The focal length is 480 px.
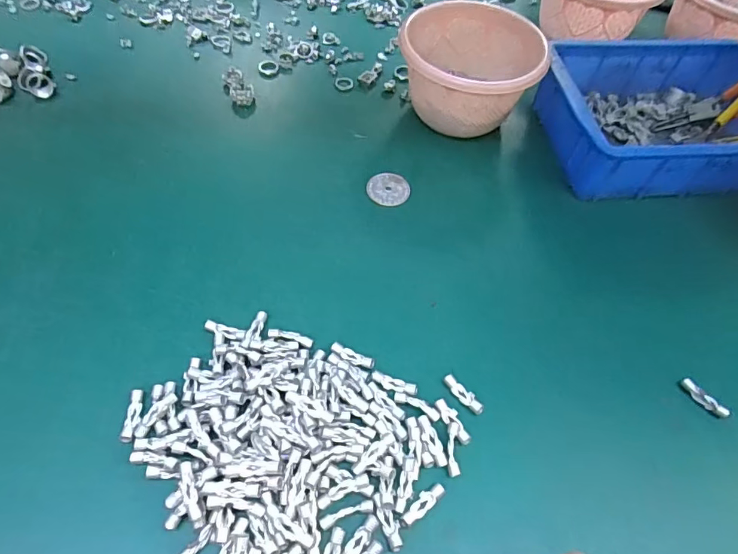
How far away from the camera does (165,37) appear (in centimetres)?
59.3

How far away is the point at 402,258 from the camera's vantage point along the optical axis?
0.435 meters

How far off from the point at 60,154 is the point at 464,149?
413mm

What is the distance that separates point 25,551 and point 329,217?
0.327 metres

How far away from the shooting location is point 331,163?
19.27 inches

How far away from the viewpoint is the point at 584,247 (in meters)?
0.469

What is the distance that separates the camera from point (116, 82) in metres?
0.543

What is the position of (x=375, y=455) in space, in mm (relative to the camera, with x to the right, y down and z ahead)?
(5, 121, 324)

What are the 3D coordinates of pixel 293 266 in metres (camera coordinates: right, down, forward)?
(-0.066, -0.009, 0.420)

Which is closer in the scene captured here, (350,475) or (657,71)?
(350,475)

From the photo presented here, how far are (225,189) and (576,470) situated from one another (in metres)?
0.382

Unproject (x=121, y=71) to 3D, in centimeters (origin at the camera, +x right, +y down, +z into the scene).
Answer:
(-28.8, -23.9, 55.4)

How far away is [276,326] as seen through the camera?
15.12 inches

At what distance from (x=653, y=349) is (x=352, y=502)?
0.281 meters

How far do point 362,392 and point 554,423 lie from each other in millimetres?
149

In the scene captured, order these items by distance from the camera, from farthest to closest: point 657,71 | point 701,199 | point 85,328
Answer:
point 657,71 → point 701,199 → point 85,328

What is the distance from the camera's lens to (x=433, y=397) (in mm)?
358

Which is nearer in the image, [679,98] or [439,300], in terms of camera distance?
[439,300]

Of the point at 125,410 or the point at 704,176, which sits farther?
the point at 704,176

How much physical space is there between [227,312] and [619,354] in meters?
0.326

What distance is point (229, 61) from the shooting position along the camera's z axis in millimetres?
575

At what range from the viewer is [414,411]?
349 millimetres

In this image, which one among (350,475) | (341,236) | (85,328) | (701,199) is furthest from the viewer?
(701,199)
